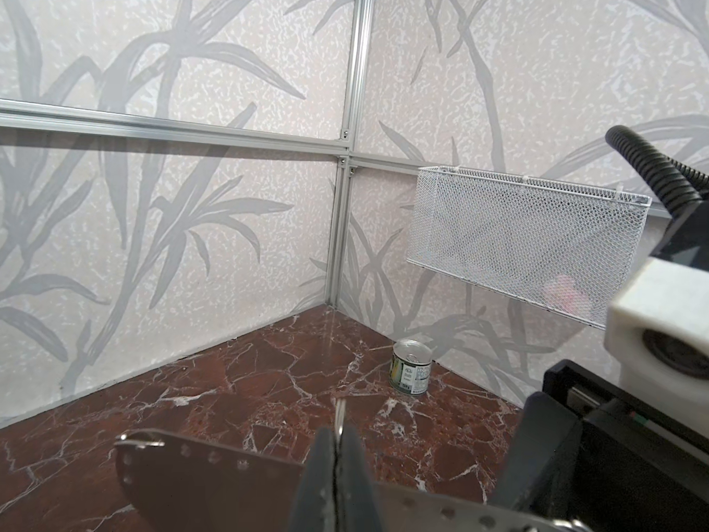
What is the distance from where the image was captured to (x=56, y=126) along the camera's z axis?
1.359 feet

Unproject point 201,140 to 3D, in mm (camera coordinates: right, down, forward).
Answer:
(-261, -200, 575)

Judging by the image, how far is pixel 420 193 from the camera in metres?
0.71

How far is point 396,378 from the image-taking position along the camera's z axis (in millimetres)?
658

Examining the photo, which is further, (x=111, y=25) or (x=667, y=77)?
(x=667, y=77)

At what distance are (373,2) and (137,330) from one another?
824 millimetres

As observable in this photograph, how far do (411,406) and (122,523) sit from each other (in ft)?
1.40

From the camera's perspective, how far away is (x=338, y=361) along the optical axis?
71.7 centimetres

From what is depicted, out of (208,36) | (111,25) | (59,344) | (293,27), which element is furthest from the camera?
(293,27)

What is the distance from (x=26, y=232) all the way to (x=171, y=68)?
0.31 metres

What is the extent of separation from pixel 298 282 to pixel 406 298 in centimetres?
27.5

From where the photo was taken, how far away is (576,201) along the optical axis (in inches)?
23.42

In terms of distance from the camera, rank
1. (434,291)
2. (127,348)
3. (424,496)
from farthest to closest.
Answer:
(434,291) > (127,348) > (424,496)

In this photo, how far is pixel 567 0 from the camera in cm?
58.2

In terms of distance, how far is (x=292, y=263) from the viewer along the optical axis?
2.854 ft

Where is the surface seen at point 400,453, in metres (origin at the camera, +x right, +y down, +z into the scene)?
(0.065, 0.253, 0.530)

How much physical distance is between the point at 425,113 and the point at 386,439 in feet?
1.99

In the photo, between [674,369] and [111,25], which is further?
[111,25]

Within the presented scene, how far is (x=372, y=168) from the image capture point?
0.85m

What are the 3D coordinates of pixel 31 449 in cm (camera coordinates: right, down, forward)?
(-41.3, 21.8, 44.0)

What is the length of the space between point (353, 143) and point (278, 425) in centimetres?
62.7

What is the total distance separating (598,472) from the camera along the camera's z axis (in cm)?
15.1

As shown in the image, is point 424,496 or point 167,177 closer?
point 424,496
